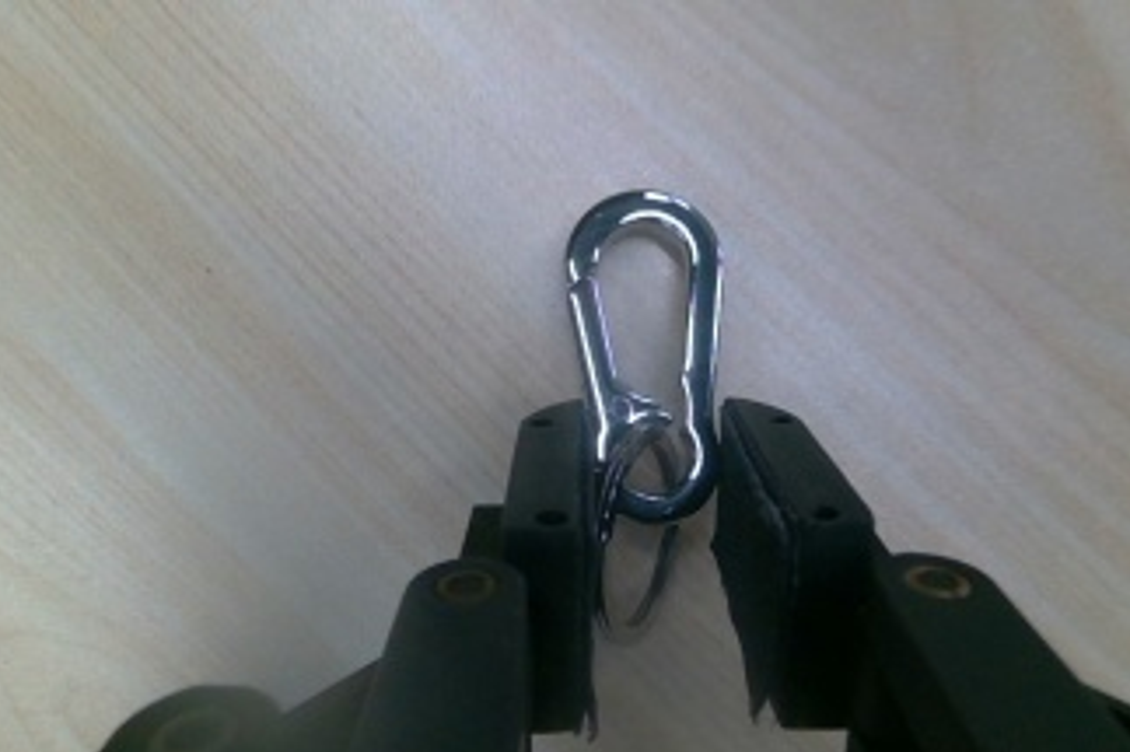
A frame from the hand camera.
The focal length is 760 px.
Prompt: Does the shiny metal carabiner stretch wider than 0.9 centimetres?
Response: Yes

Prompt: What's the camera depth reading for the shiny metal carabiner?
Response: 9.6 centimetres

